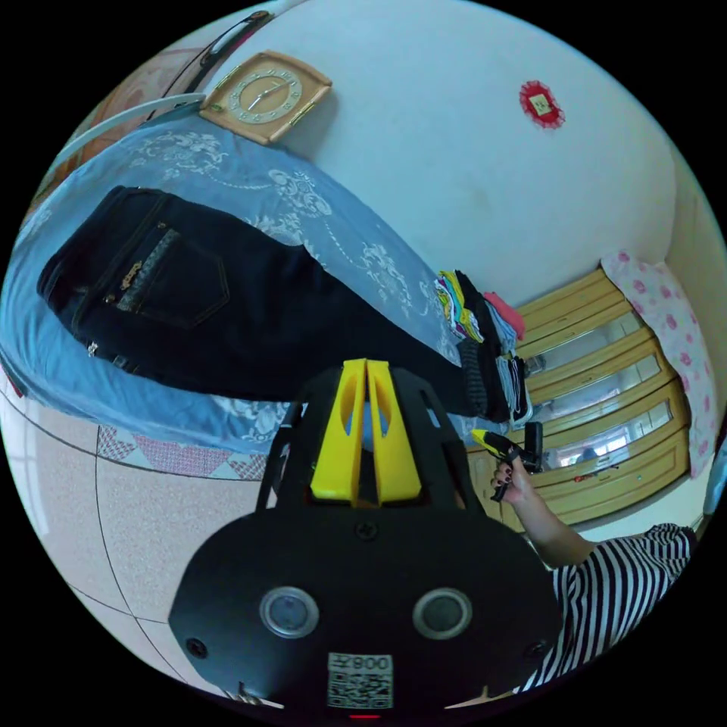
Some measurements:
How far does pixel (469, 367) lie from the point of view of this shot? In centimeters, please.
131.1 centimeters

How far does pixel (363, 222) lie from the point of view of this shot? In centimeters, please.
106.0 centimeters

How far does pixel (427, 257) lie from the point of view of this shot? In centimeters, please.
163.7 centimeters

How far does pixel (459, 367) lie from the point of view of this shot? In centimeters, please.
129.7 centimeters

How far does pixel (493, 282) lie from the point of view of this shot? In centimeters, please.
183.6 centimeters

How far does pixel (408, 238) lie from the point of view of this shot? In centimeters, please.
146.5 centimeters

